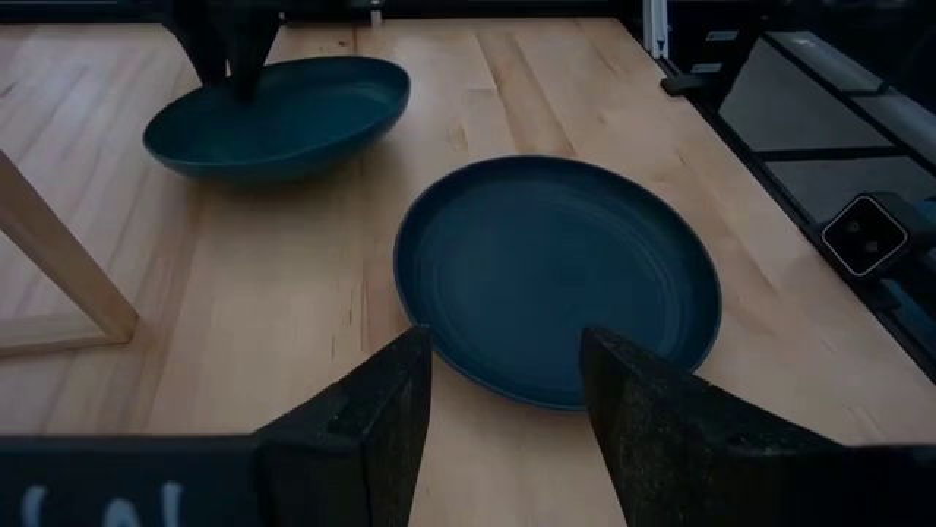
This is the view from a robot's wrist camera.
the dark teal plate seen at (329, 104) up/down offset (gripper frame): up by 5 centimetres
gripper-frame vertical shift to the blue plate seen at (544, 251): down by 4 centimetres
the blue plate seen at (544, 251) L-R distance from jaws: right by 4 centimetres
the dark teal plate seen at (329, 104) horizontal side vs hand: left
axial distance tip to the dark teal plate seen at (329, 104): 34 centimetres
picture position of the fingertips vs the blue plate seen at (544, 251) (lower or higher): lower
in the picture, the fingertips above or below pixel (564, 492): above
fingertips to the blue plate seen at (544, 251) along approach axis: 21 centimetres
